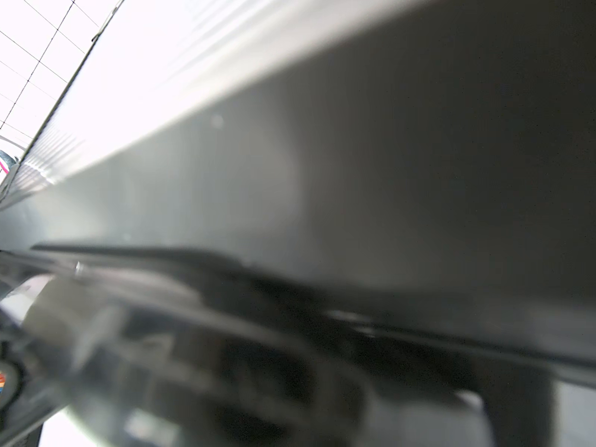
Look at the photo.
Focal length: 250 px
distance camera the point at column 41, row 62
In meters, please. Around 0.43 meters.
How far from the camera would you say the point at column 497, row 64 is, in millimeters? The depth is 47 millimeters.
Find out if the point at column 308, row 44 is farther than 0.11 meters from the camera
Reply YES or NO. NO
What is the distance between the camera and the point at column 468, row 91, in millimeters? That's 49 millimeters.
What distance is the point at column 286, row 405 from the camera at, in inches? About 3 inches from the camera.
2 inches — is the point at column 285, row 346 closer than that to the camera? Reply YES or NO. NO
